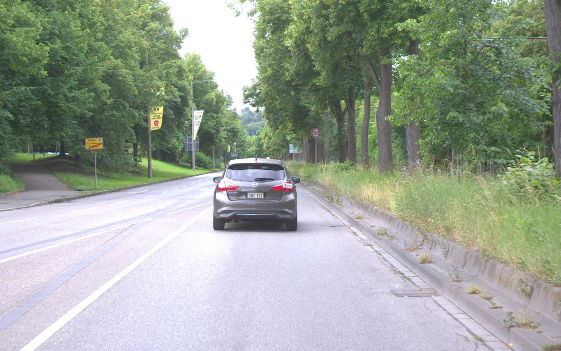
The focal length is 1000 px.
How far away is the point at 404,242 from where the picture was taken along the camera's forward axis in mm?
16897

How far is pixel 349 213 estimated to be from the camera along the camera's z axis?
89.4 feet

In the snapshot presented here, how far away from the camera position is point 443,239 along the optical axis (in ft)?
47.8

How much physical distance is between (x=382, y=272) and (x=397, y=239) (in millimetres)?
3931

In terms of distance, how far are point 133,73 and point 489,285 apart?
55545mm

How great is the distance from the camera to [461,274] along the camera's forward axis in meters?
11.8

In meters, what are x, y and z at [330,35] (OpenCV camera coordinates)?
(1.66, -4.38, 32.32)

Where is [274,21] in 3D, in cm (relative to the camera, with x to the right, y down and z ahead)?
(-15, -569, 3820)

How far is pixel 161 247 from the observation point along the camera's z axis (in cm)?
1701

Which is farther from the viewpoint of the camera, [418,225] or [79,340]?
[418,225]

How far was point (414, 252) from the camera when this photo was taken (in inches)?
592

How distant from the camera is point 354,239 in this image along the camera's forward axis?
19249mm

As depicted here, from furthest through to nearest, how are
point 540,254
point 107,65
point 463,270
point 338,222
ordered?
1. point 107,65
2. point 338,222
3. point 463,270
4. point 540,254

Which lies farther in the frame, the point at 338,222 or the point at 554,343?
the point at 338,222

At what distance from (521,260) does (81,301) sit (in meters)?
4.62

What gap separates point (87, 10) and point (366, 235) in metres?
38.0

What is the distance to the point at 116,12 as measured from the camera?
6854 centimetres

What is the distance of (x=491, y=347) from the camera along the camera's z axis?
8.14m

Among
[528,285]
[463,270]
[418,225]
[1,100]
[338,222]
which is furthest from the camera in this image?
[1,100]

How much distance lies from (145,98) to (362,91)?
19434mm

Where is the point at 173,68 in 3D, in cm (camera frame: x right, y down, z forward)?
(-745, -732, 7128)

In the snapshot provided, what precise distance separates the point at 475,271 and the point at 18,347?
577cm
